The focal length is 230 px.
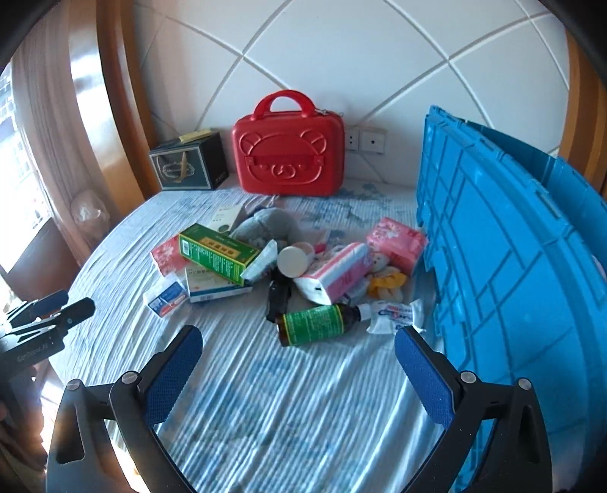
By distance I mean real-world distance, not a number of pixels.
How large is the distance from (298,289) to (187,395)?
25.6 cm

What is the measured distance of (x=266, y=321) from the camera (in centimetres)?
36.8

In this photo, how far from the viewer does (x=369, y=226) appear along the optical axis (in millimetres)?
540

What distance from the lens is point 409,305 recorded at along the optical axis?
0.35m

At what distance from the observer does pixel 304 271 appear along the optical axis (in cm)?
37.8

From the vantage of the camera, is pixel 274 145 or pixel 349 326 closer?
pixel 349 326

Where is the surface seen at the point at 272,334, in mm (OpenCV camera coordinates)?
(-45, 129, 357)

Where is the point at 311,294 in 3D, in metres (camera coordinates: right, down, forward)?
(0.017, 0.065, 0.371)

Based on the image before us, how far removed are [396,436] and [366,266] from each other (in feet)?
0.89

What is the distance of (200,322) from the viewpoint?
0.36m

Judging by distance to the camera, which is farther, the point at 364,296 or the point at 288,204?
the point at 288,204

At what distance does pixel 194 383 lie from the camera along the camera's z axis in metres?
0.29

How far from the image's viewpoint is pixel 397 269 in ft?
1.30

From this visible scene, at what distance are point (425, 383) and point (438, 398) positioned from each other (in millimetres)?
12

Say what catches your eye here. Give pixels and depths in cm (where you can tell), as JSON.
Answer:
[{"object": "green box", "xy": [216, 252]}, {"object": "black gift box", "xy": [189, 163]}, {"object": "grey plush", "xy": [269, 224]}, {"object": "green label", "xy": [316, 324], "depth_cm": 32.4}, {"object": "white-lidded jar", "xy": [292, 262], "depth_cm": 38.0}, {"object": "blue container", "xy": [504, 273]}]

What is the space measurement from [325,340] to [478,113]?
2.216 feet

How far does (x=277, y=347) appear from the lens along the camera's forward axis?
13.37 inches
